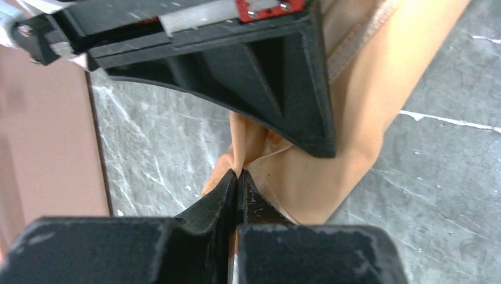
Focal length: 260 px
The cloth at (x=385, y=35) is positioned to the gripper's right.
